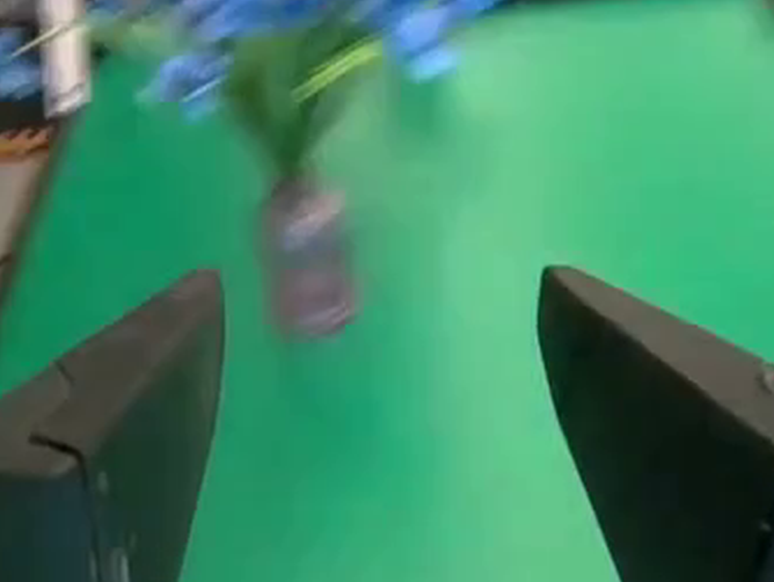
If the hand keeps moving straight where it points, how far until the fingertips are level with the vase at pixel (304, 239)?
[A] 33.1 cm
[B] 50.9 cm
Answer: A
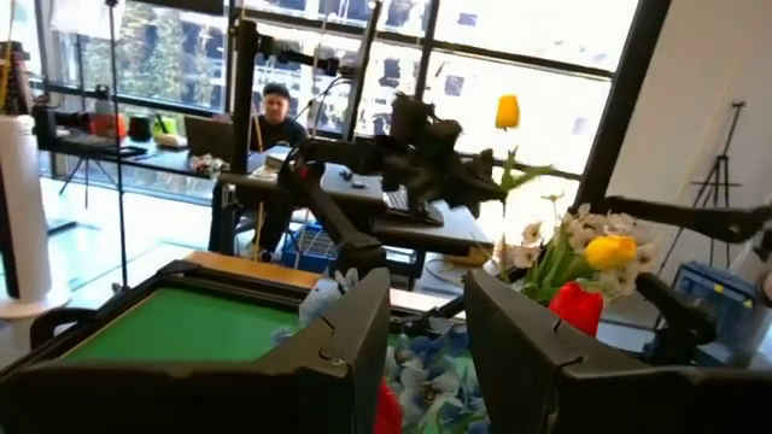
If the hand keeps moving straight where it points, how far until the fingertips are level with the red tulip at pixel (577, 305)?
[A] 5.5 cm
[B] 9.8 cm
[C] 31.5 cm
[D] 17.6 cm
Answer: B
